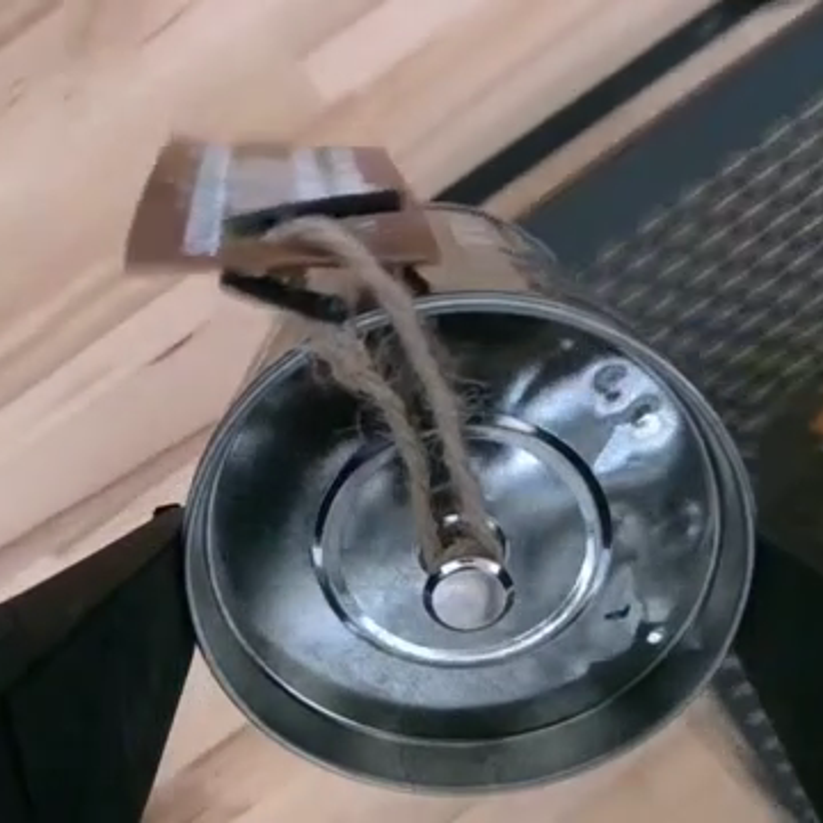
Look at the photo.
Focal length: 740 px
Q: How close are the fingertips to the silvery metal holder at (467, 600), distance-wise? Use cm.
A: 1.9 centimeters
